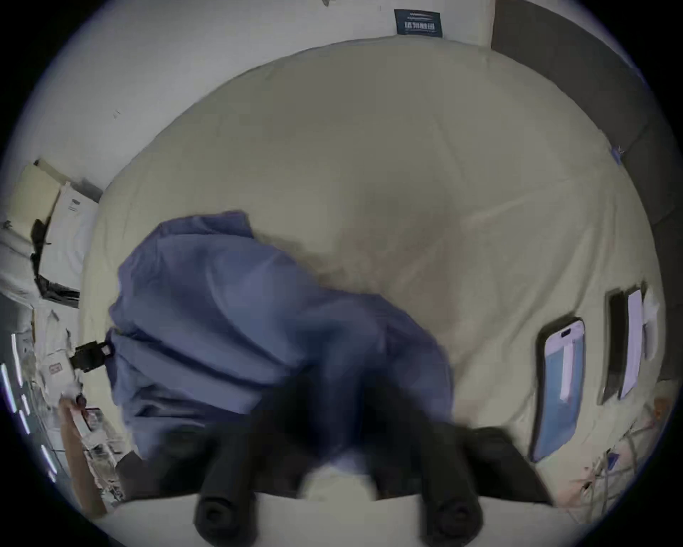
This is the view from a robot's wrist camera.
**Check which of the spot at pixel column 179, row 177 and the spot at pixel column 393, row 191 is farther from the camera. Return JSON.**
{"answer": "spot at pixel column 179, row 177"}

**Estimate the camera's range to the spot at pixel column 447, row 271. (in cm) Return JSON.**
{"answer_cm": 14.1}

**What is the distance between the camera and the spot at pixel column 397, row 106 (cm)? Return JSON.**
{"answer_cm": 18.9}

